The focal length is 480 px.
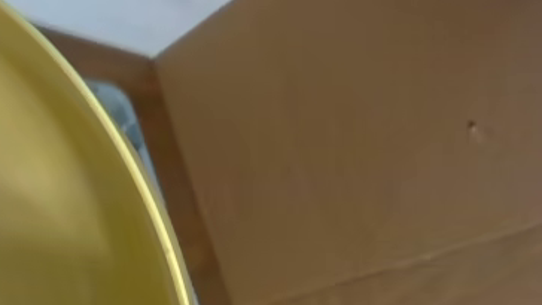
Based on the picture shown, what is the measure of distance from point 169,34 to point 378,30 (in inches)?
11.87

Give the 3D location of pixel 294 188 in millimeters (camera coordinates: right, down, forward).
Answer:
(28, 48, 649)

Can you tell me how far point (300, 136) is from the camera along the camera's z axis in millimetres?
650

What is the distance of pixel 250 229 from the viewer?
0.67 metres

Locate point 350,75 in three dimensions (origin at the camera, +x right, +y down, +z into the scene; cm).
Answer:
(9.4, -9.3, 62.6)

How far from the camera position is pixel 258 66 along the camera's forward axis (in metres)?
0.69

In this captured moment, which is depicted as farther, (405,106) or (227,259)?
(227,259)

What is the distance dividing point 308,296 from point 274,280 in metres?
0.05

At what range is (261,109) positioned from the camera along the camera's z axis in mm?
678

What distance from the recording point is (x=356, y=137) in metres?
0.62

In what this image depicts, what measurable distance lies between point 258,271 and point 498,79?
14.25 inches

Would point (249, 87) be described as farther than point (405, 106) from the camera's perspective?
Yes

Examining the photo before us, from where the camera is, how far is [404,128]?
594mm

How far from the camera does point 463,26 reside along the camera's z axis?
57.4 centimetres

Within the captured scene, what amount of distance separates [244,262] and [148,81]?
315 millimetres

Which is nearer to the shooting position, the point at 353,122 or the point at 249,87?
the point at 353,122

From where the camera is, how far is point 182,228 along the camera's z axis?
0.67m
